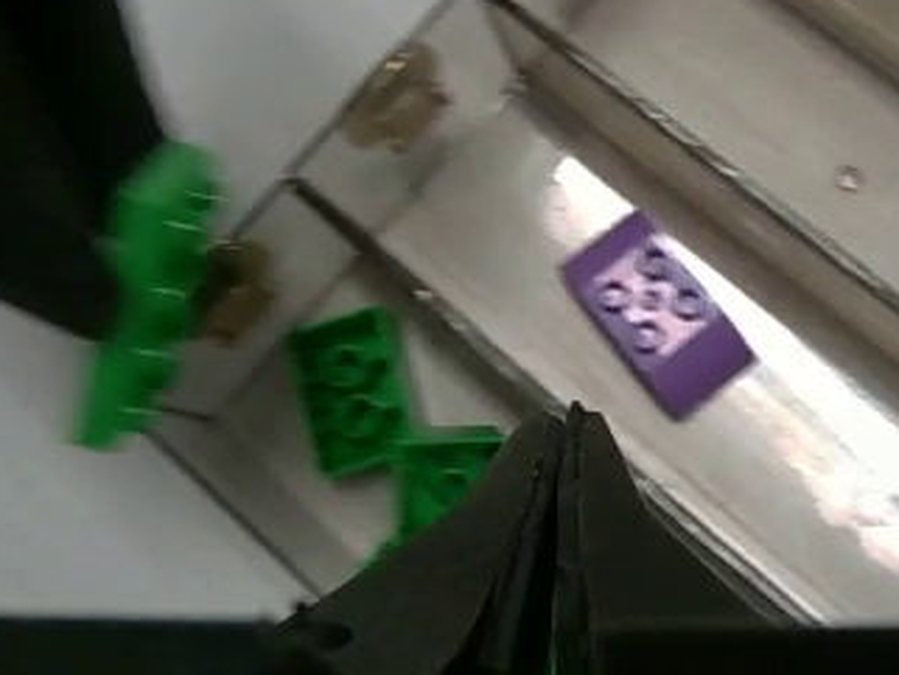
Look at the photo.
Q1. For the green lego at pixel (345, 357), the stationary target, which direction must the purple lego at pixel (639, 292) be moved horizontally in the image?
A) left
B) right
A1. A

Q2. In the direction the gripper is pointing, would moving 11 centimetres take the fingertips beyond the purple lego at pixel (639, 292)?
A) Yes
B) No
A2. B

